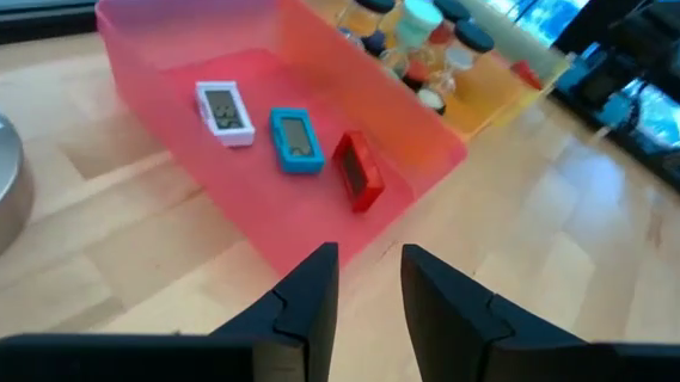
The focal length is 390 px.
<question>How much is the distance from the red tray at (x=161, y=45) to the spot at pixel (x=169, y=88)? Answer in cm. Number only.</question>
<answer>12.2</answer>
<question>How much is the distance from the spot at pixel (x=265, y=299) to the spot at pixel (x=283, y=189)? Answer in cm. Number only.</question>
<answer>24.9</answer>
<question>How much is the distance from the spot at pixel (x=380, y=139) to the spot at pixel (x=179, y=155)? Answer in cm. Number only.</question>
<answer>19.0</answer>
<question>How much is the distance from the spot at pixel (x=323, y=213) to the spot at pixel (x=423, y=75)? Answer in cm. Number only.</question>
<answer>25.2</answer>
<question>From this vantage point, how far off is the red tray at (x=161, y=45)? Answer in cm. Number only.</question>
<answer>34.6</answer>
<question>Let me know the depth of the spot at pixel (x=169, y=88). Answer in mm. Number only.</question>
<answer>254</answer>
